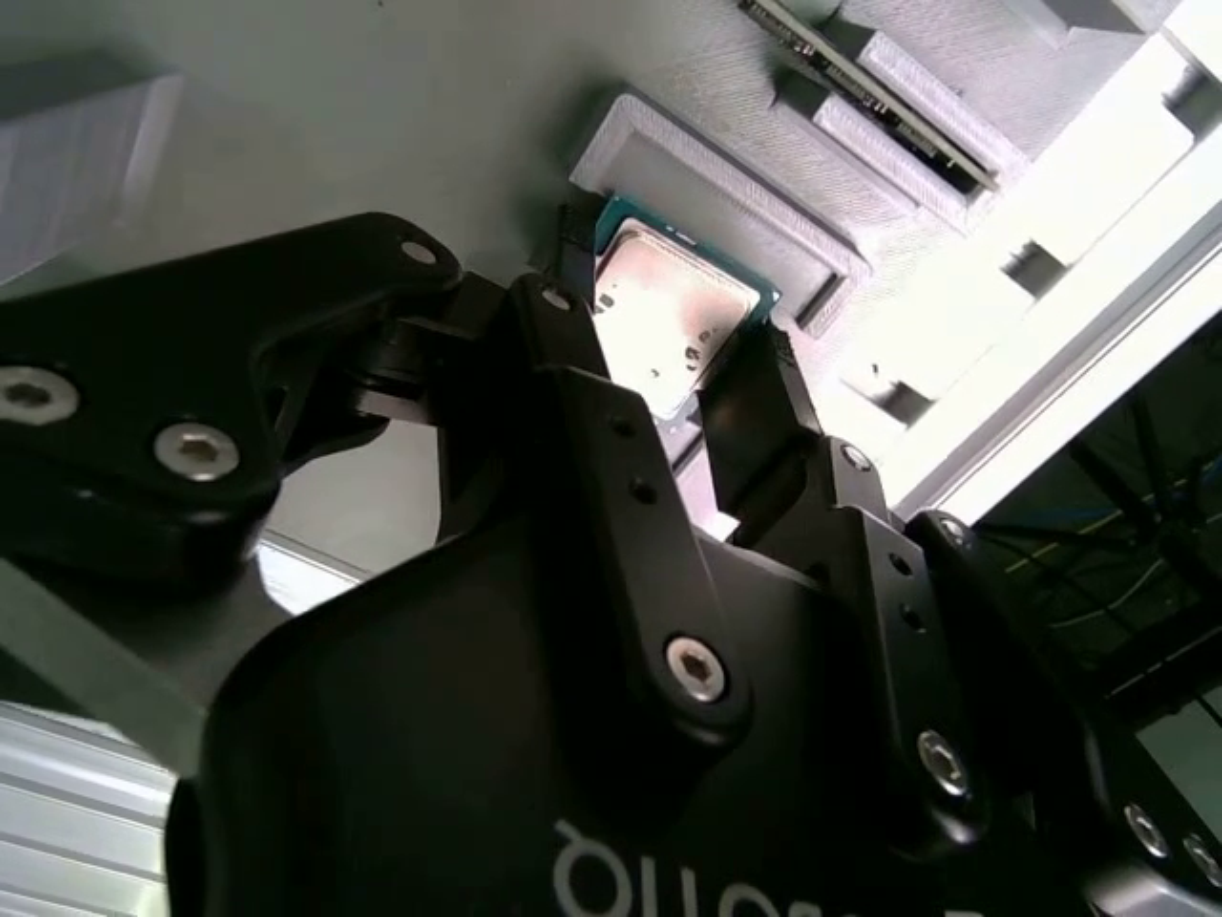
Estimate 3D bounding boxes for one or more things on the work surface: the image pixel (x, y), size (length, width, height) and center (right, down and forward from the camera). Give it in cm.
1. gray plastic slot holder: [642, 153], [5.6, 1.8, 1.6], [2.1, -4.7, 14.4] cm

